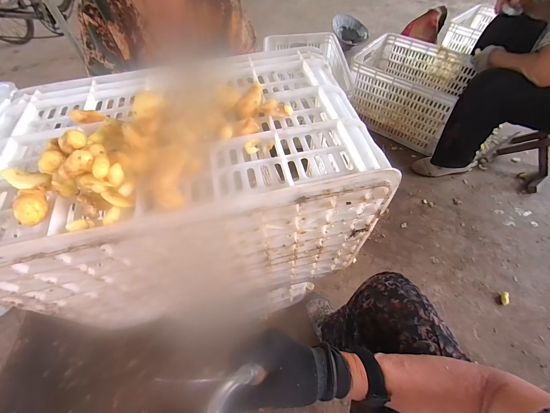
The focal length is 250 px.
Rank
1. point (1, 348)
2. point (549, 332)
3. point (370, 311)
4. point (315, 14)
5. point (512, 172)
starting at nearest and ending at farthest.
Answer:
point (370, 311) → point (1, 348) → point (549, 332) → point (512, 172) → point (315, 14)

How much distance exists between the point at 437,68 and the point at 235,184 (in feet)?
4.014

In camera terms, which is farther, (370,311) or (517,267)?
(517,267)

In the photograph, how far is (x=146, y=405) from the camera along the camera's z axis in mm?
653

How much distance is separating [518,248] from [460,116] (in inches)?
18.90

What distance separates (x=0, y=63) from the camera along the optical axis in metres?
1.674

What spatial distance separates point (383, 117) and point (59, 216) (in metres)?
1.151

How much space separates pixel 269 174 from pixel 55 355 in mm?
903

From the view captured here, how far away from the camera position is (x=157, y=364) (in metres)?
0.704

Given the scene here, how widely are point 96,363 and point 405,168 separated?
1.262 meters

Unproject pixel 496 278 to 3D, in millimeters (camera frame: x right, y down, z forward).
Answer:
(716, 232, 796)

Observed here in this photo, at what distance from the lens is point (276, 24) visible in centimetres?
189.7

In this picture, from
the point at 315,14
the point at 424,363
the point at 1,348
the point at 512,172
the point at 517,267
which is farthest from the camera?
the point at 315,14

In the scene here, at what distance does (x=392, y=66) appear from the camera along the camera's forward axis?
1.178 metres

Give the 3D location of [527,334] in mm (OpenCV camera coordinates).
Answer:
(739, 373, 719)

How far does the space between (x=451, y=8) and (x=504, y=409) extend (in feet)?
7.936

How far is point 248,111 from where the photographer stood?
316mm

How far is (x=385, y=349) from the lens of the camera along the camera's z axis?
0.345 m

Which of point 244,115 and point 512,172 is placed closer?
point 244,115

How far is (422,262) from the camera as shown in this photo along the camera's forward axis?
82.7 centimetres

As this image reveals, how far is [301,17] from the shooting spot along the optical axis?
190.9 cm

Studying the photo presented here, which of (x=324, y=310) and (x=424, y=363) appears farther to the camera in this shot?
(x=324, y=310)

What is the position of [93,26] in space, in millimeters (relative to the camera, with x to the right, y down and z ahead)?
(-390, -385, 529)
